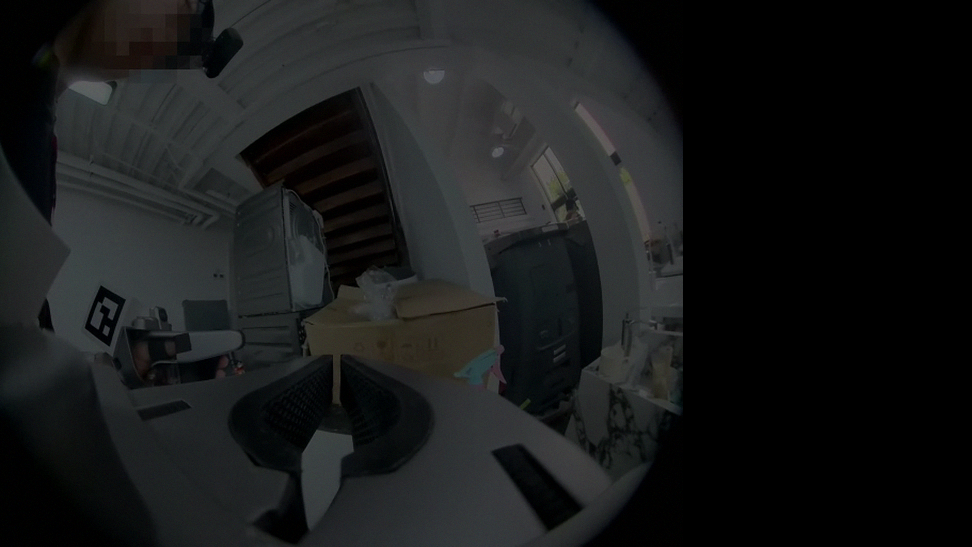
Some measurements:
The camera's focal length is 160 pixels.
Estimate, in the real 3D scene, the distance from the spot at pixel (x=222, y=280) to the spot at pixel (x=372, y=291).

approximately 2.55m

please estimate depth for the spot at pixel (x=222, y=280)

approximately 2.19m

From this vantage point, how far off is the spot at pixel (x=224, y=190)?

approximately 1.78m

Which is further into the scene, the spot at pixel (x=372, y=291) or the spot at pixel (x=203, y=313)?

the spot at pixel (x=203, y=313)

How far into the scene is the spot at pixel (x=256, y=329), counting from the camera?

approximately 0.89m

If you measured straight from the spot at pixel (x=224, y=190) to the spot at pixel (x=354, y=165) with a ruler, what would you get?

approximately 1.75m

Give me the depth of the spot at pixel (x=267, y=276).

approximately 0.89m

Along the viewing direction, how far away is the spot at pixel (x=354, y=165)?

approximately 1.50m

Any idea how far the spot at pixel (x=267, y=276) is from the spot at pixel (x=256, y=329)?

approximately 0.34m

